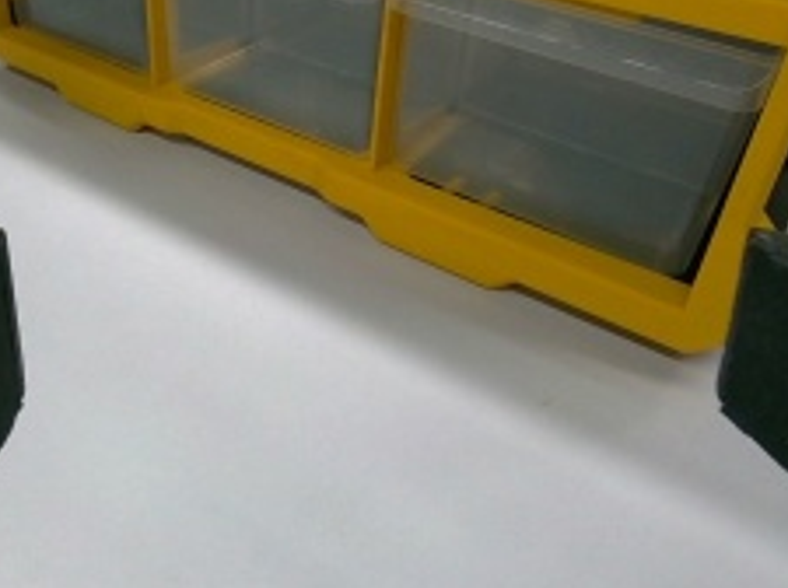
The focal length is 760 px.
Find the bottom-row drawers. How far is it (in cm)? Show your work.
Position in the image: (579, 113)
Endpoints: (401, 87), (732, 164)
Apparent span = √((732 - 401)² + (164 - 87)²) = 340 px
Actual span ≈ 11.1 cm
Distance from the camera = focal length × actual span / apparent span = 760 × 11.1 / 340 = 24.8 cm
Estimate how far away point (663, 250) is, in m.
0.245
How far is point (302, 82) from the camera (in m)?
0.312
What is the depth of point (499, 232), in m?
0.266
